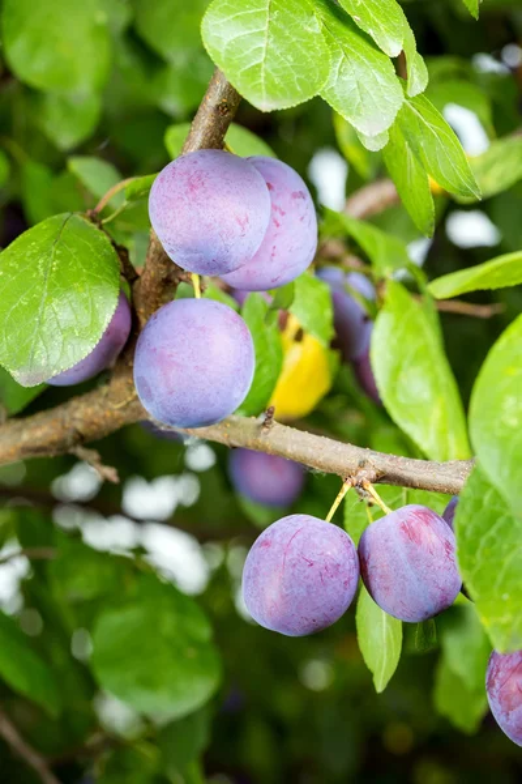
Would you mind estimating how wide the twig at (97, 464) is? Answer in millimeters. 4 mm wide.
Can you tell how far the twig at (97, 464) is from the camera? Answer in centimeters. 46.2 cm from the camera.
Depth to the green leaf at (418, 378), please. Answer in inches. The green leaf at (418, 378) sits about 20.4 in away.
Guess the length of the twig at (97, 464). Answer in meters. Approximately 0.019 m.
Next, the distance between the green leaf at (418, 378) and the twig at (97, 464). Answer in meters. About 0.127 m.
